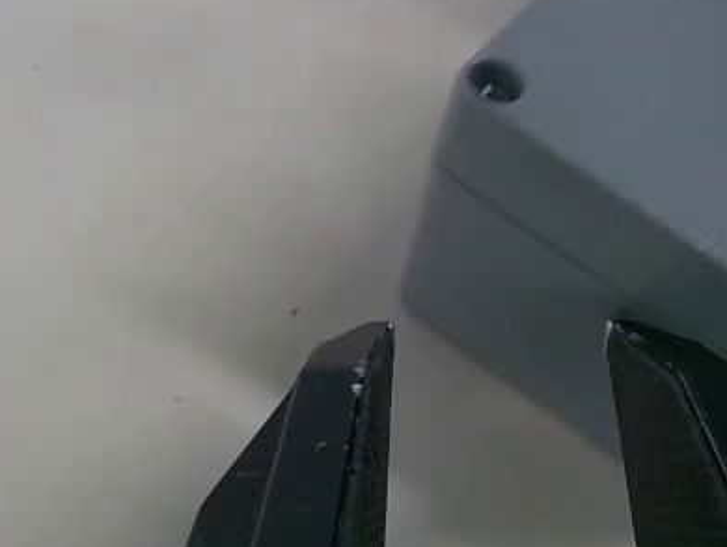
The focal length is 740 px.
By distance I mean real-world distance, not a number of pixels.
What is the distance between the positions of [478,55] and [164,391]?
0.081 metres

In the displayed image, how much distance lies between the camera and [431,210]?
0.115 m

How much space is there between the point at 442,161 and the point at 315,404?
4.8cm

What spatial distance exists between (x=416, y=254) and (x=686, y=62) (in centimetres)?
5.1

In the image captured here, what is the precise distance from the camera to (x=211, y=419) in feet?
0.438

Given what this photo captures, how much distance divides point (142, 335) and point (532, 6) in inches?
3.55

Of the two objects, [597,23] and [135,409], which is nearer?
[597,23]

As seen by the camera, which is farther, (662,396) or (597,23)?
(597,23)

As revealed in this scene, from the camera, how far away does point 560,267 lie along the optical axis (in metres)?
0.104

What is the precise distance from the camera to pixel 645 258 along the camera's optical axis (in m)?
0.091

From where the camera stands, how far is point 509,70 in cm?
9.6

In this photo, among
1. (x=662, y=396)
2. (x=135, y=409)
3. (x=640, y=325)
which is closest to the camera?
(x=662, y=396)

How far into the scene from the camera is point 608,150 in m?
0.091

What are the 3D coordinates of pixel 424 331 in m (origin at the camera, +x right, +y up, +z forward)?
(0.012, -0.011, 0.142)

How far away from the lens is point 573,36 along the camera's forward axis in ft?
0.333

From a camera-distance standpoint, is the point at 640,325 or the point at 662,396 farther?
the point at 640,325

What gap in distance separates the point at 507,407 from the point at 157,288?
0.071 meters

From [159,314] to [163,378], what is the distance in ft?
0.043

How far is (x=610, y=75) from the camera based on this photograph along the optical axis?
0.098 metres

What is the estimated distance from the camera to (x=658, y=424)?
0.078 metres

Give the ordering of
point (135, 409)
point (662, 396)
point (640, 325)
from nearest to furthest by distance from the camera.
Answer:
1. point (662, 396)
2. point (640, 325)
3. point (135, 409)

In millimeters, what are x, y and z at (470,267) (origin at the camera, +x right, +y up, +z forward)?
(17, 1, 117)

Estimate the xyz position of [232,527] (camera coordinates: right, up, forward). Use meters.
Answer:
(-0.011, -0.021, 0.062)
